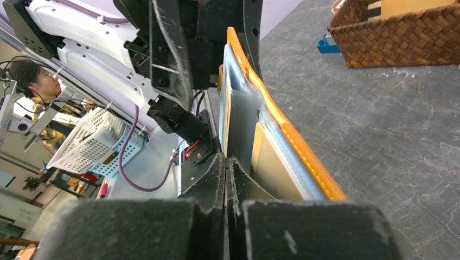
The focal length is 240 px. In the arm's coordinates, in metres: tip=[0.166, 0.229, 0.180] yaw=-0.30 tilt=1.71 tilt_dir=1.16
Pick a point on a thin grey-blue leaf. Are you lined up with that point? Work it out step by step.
Thin grey-blue leaf: pixel (241, 122)
Where the gripper would land if it went straight down: (337, 247)
Offset right in the picture ≈ 0.029 m (as if seen from straight overhead; perspective puts the point's pixel left of the landing spot)
Offset up in the picture ≈ -0.010 m (as if seen from straight overhead; perspective puts the point's pixel above the landing spot)
Picture right, in the arm's axes = (cos(yaw), sin(yaw)) = (cos(-0.30), sin(-0.30)) = (0.955, -0.296)
Picture up, in the arm's axes = (-sin(yaw), cos(yaw)) = (0.296, 0.955)
Move = offset right × picture right + offset up × picture up = 0.029 × (0.955, -0.296) + (-0.010) × (0.296, 0.955) = (0.025, -0.018) m
New position = tip + move = (0.166, 0.229) + (0.025, -0.018) = (0.191, 0.211) m
Length of the move = √(0.025² + (-0.018)²) = 0.031 m
Lined up (within 0.02 m)? 0.031 ≥ 0.02, so no
